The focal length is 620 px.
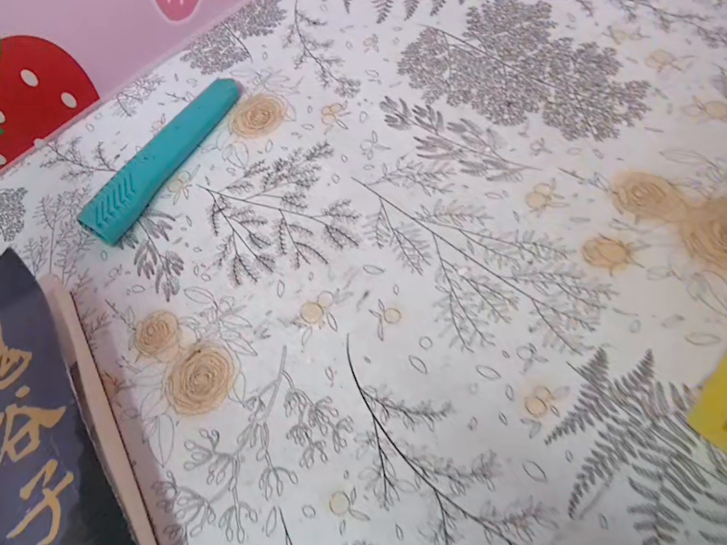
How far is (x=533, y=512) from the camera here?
0.812 ft

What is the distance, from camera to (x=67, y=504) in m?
0.261

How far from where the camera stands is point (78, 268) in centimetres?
36.5

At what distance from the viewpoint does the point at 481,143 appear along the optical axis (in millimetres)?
362

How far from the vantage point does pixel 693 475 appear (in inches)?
9.70

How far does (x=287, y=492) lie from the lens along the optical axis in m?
0.267

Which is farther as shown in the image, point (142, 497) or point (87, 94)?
point (87, 94)

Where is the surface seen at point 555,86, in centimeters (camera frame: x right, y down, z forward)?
(11.1, -10.3, 37.8)

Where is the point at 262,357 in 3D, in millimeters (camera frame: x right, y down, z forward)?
(-52, 41, 308)

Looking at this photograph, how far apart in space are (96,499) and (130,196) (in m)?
0.182

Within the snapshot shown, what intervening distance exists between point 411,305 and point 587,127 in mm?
142

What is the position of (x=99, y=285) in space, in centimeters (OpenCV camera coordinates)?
(-15.9, 0.8, 35.4)

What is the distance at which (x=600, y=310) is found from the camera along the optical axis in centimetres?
29.1

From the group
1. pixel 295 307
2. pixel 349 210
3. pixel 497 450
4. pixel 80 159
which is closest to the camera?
pixel 497 450

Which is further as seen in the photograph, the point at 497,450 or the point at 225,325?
the point at 225,325

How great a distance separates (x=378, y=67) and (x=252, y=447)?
0.252m

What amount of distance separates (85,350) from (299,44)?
25.4cm

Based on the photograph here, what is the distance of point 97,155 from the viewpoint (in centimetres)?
42.1

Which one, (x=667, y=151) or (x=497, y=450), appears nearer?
(x=497, y=450)

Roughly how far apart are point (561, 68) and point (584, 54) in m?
0.017

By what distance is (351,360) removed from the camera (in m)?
0.298

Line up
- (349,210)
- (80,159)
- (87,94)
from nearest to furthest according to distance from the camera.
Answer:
(349,210), (80,159), (87,94)

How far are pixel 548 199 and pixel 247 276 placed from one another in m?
0.165
